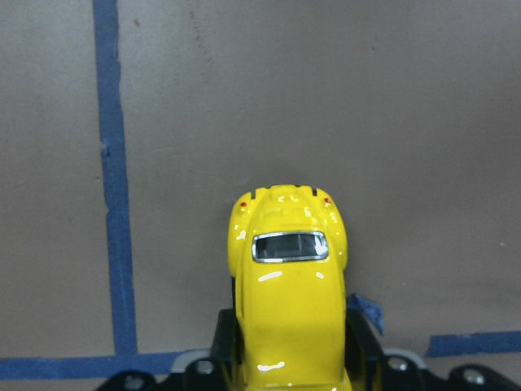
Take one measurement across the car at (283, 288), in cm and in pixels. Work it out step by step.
Actual size ≈ 4.0 cm
Edges: (234, 289), (344, 287)
Size in the image = √((344 − 234)² + (289 − 287)²) = 110 px
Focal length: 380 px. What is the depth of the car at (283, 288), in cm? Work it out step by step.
Depth = focal length × actual size ÷ size in the image = 380 × 4.0 ÷ 110 = 13.8 cm
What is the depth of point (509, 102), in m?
0.17
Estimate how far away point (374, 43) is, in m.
0.16
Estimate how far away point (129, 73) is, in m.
0.16
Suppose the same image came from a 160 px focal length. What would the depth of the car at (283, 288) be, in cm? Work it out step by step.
Depth = focal length × actual size ÷ size in the image = 160 × 4.0 ÷ 110 = 5.8 cm
